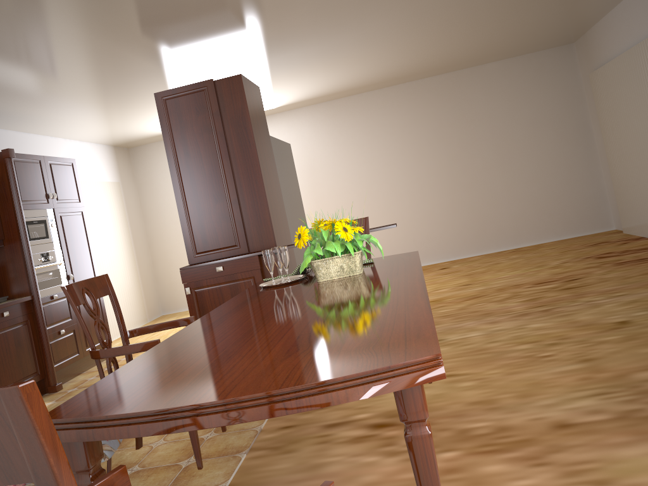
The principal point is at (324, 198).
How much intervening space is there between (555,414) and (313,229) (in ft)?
4.16

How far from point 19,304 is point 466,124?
5.54m

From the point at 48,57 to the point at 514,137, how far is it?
5.59 m

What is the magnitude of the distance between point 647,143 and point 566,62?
2059 mm

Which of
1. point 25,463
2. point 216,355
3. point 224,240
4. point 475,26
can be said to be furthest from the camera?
point 475,26

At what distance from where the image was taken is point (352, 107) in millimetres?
7624

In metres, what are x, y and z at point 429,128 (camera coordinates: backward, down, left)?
(-7.48, -0.93, -1.42)

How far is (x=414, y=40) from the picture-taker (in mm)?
5456

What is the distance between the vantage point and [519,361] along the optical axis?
3030mm

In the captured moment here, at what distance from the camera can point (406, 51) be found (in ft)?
19.1

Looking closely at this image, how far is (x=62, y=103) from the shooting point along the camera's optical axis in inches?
201

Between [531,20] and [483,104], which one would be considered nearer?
[531,20]

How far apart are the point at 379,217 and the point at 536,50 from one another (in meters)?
2.96

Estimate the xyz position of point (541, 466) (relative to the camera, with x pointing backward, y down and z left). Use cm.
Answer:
(-194, 93, -75)

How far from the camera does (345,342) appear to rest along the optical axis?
1.10 m

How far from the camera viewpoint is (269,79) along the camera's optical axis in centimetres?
580

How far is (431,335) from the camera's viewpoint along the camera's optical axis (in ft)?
3.36

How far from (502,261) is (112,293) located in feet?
16.6

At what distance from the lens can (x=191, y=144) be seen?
4435 mm

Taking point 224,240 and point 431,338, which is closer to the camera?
point 431,338

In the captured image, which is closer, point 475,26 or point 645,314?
point 645,314

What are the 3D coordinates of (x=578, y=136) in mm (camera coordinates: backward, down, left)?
(-7212, -798, -3284)

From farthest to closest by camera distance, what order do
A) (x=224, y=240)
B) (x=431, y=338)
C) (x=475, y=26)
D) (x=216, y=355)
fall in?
(x=475, y=26), (x=224, y=240), (x=216, y=355), (x=431, y=338)
